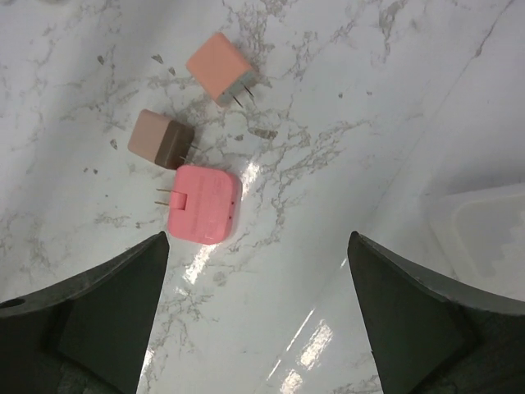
The camera is separated from the pink plug @ (203, 204) by 27.4 cm.
From the image, the width of the peach plug @ (217, 67) is estimated at 4.8 cm.
In terms of distance to the camera, between the brown plug @ (160, 139) and the translucent container the larger belongs to the brown plug.
Looking through the camera, the peach plug @ (217, 67) is about 25.9 cm away.
The vector from the pink plug @ (203, 204) to the translucent container @ (480, 238) has a length of 20.2 cm.
